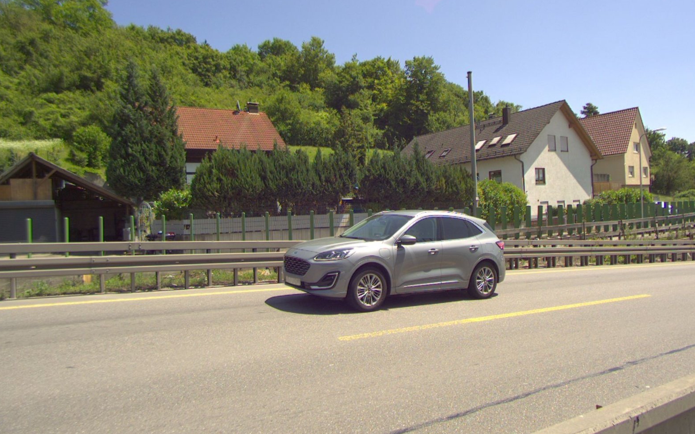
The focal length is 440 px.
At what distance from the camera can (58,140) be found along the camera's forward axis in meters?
40.7

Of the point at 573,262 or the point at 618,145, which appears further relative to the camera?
the point at 618,145

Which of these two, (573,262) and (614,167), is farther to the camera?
(614,167)

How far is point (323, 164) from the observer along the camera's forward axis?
21.0 m

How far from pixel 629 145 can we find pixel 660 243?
38.0 metres

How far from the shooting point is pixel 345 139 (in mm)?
34906

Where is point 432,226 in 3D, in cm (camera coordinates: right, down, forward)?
(179, 20, 923)

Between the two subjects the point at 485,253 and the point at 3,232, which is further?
the point at 3,232

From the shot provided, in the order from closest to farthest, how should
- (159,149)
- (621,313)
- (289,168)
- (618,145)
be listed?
(621,313) < (289,168) < (159,149) < (618,145)

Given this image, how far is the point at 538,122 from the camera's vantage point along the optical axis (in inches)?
1430

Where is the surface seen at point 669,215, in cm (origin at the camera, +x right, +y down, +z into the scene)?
(1668, -8, 2299)

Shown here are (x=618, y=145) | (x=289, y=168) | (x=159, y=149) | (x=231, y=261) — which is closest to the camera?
(x=231, y=261)

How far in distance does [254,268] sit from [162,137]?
14699 millimetres

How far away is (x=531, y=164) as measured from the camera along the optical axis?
36.3m

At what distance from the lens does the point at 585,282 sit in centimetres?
1047

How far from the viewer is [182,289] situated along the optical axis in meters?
8.33

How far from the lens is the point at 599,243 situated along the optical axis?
54.7ft

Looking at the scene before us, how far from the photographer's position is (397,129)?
6628 cm

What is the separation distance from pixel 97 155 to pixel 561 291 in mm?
40987

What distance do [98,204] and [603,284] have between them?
26881 mm

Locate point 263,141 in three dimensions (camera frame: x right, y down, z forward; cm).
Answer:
(-631, -545, 3261)

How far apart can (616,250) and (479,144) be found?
70.6ft

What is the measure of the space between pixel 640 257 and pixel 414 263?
1598 cm
